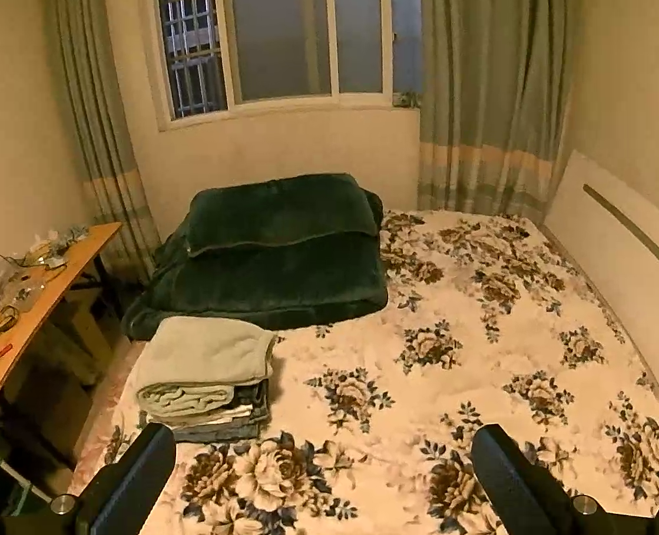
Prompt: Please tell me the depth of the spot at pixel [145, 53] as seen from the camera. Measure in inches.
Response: 65.8 in.

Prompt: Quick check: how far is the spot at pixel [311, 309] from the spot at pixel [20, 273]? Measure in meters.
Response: 1.460 m.

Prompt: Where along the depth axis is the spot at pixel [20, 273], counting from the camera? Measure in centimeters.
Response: 127.6 cm.

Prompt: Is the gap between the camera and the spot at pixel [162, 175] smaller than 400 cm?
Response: Yep.

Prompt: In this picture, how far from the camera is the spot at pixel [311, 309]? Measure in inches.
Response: 47.2 in.

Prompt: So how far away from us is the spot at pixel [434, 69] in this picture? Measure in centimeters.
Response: 161.7 cm.

